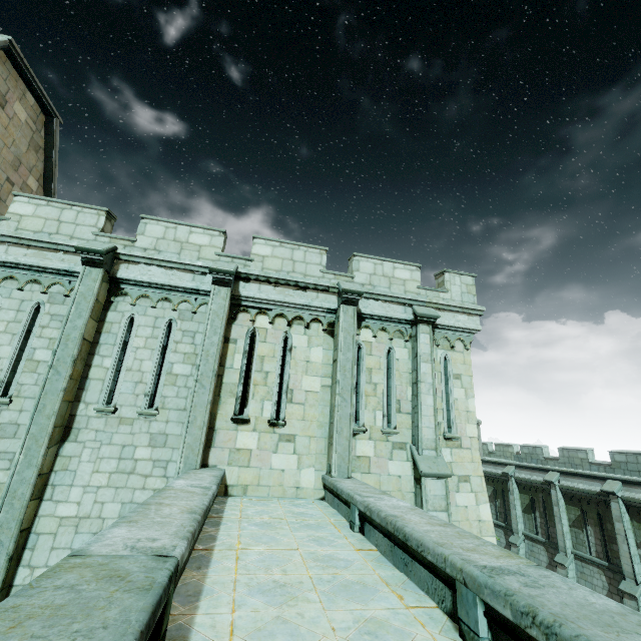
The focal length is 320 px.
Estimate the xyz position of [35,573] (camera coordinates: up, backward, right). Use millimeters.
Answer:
(-5113, -6480, -5762)

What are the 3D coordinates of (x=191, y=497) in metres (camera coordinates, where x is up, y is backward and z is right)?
(-2.54, -4.61, -1.85)

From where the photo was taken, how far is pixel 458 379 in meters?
10.1

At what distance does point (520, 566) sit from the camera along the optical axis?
2.94 meters

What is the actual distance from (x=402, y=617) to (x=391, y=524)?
1.24 metres

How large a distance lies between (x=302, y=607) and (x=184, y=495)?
95.9 inches

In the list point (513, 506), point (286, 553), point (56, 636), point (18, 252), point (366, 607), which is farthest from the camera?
point (513, 506)

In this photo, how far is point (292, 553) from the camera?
4.44 m

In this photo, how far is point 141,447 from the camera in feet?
25.3

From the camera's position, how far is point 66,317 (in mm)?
7723

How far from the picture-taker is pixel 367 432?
901cm

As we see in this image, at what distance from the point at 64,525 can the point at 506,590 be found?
27.9 feet

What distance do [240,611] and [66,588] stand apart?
166cm

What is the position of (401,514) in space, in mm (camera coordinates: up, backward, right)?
(-2790, -4613, 1161)

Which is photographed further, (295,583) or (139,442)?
(139,442)

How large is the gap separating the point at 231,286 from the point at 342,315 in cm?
321

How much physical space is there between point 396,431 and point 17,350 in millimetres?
9913

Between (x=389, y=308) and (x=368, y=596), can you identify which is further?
(x=389, y=308)

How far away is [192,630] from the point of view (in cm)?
263

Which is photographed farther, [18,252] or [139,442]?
[18,252]

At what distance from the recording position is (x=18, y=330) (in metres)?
7.95

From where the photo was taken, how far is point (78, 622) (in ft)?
5.40

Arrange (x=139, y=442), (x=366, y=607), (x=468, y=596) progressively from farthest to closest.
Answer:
1. (x=139, y=442)
2. (x=366, y=607)
3. (x=468, y=596)
